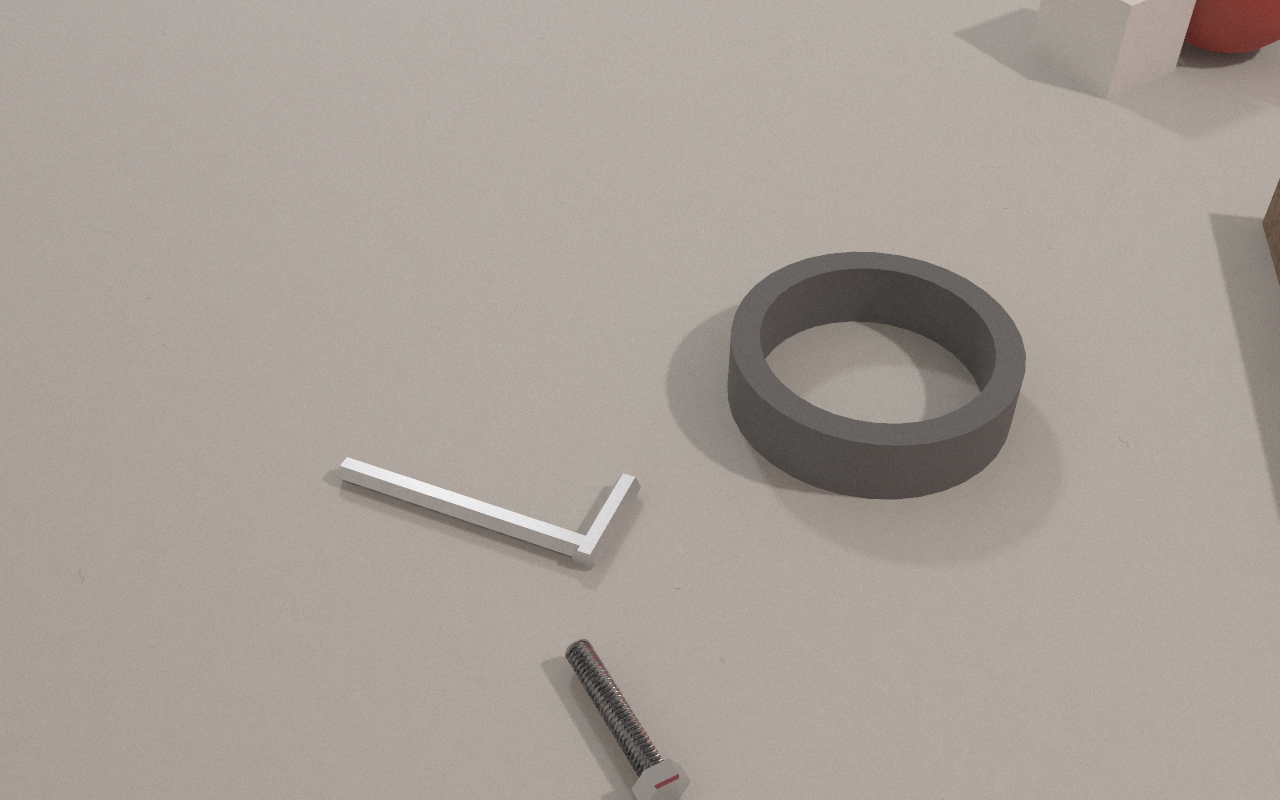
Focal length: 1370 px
The roll of tape is approximately 9.2 cm in width.
